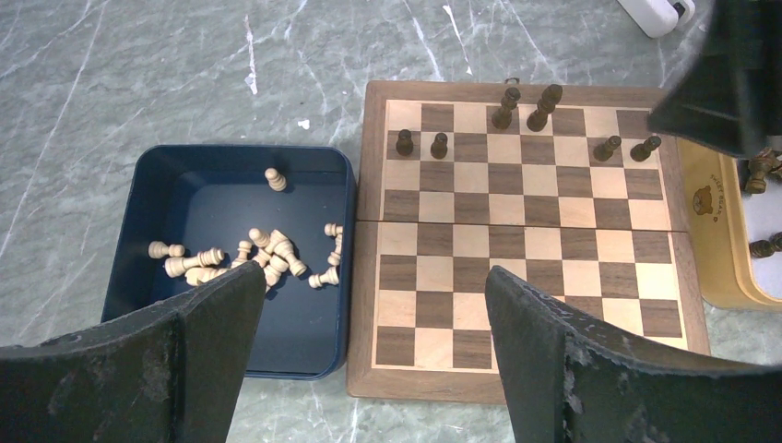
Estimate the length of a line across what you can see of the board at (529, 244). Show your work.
Actual size ≈ 28.6 cm
Endpoints: (356, 238), (691, 250)
Size in pixels = sqrt((691 - 356)^2 + (250 - 238)^2) = 335 px
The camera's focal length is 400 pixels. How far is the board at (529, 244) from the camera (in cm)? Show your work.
Distance = focal length * actual size / size in pixels = 400 * 28.6 / 335 = 34.1 cm
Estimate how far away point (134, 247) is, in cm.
33.5
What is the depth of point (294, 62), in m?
0.43
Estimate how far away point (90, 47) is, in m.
0.44
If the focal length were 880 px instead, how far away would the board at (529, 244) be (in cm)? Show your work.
Distance = focal length * actual size / size in pixels = 880 * 28.6 / 335 = 75.1 cm
